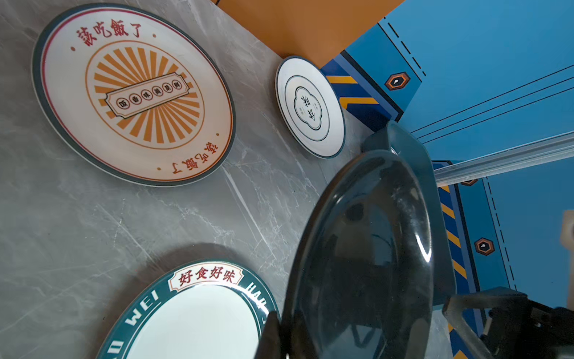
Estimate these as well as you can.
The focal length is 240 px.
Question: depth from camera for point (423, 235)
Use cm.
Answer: 16.7 centimeters

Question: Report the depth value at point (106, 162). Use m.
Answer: 0.211 meters

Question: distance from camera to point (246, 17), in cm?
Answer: 39.6 centimeters

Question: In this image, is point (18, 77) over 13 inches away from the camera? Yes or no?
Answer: no

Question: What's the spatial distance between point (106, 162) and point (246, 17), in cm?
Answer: 30.8 centimeters

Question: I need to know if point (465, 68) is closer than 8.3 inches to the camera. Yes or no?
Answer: no

